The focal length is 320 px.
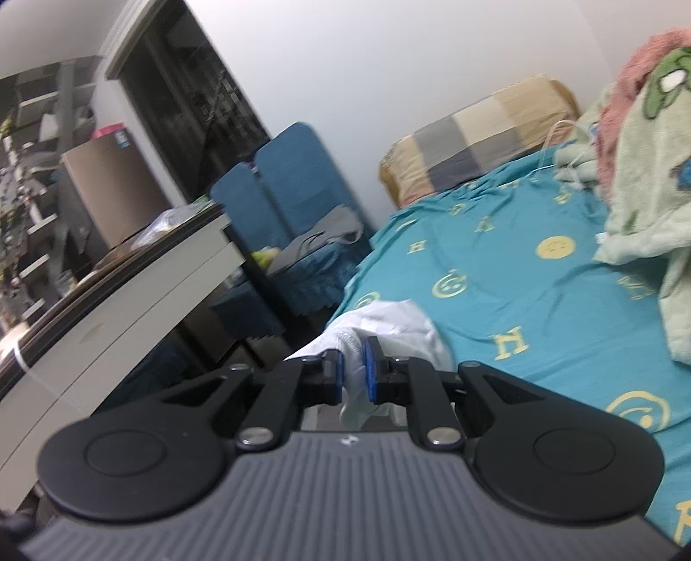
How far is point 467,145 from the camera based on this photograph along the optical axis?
0.933m

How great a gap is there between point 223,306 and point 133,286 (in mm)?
800

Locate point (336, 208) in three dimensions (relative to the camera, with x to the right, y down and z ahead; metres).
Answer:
(-0.065, -0.272, 1.458)

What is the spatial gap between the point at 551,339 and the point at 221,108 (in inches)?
72.78

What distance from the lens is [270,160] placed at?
1.478m

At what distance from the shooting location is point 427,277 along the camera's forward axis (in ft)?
1.973

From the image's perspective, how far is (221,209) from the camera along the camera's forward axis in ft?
2.945

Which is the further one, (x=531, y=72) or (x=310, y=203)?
(x=310, y=203)

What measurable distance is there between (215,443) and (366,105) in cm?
139.7

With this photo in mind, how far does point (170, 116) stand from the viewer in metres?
1.682

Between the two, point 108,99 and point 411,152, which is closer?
point 411,152

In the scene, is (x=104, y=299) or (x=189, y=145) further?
(x=189, y=145)

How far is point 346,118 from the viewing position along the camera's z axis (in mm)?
1305

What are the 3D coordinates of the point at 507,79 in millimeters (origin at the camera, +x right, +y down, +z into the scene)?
(602, -726, 976)

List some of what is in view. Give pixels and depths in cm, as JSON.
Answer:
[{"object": "teal bed", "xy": [518, 276], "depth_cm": 44.1}]

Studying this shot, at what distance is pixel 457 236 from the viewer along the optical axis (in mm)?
674

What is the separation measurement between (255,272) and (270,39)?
1.112 m

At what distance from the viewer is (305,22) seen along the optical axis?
1106 mm
